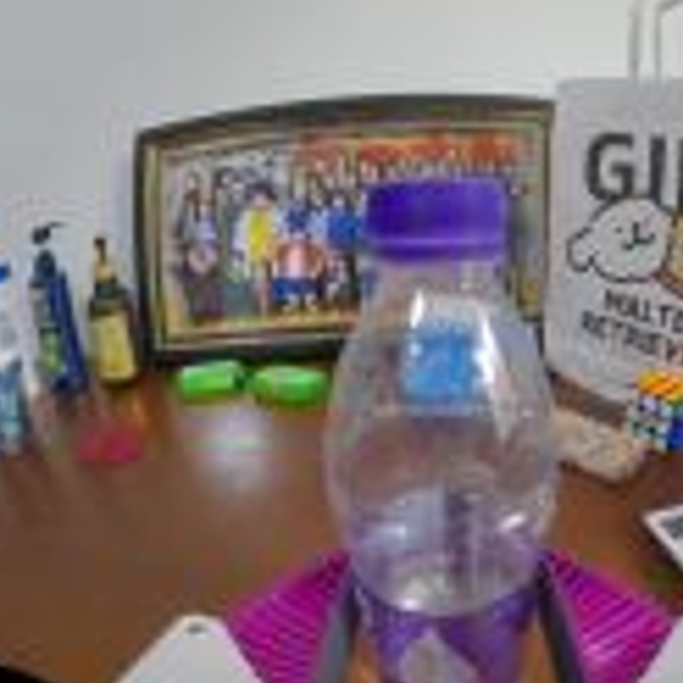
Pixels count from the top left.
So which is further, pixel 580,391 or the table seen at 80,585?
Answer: Pixel 580,391, by depth.
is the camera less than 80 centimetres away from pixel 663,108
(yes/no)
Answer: Yes.
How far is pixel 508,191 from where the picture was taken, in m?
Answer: Pixel 508,191 sits about 0.599 metres away.
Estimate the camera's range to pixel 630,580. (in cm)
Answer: Maybe 23.6 centimetres.
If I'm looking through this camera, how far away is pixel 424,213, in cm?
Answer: Close to 9.2 centimetres.
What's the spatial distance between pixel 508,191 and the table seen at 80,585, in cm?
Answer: I get 64.4 centimetres.
